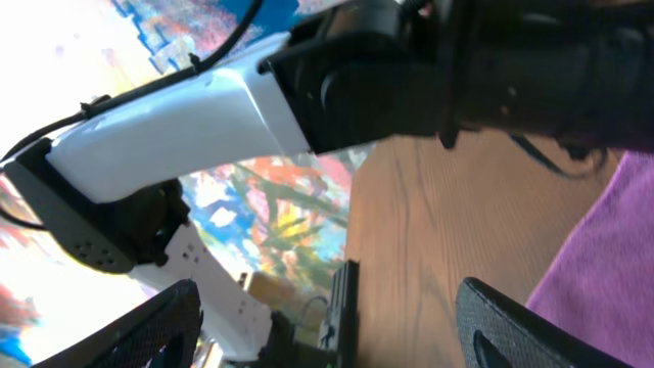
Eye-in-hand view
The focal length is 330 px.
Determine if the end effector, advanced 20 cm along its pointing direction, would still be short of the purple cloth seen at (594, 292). No.
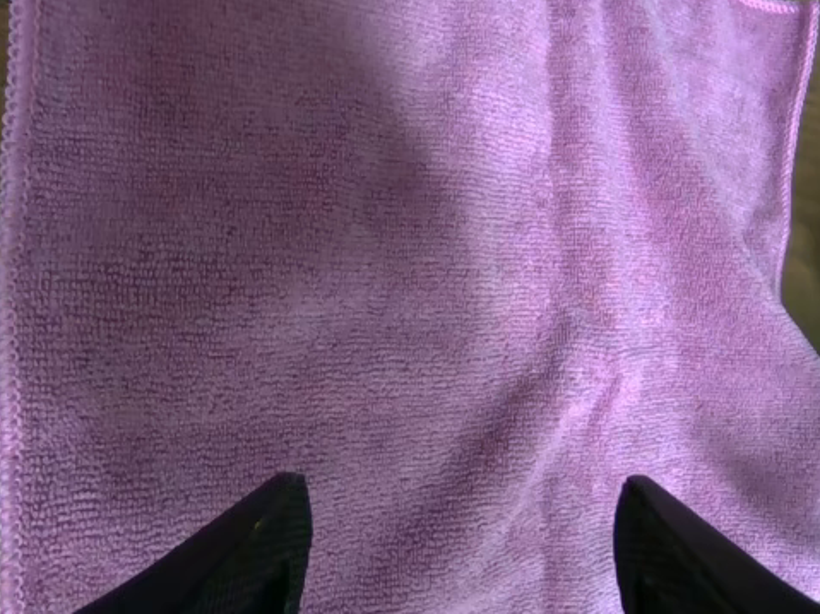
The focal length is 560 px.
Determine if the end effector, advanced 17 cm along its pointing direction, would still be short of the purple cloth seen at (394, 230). No.
